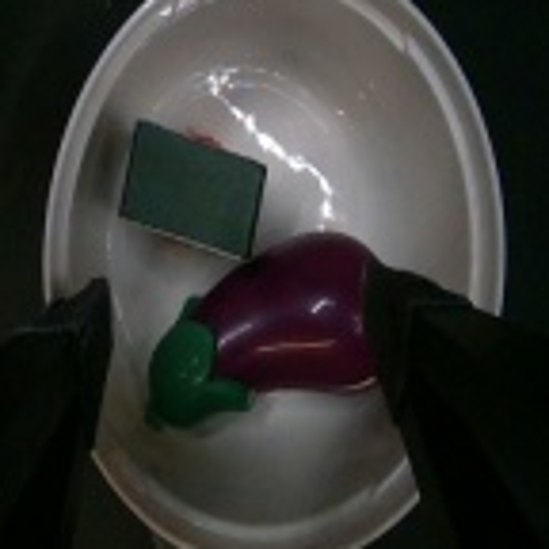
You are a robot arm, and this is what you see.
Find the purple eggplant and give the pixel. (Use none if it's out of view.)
(x=299, y=306)
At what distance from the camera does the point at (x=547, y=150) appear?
8.3 inches
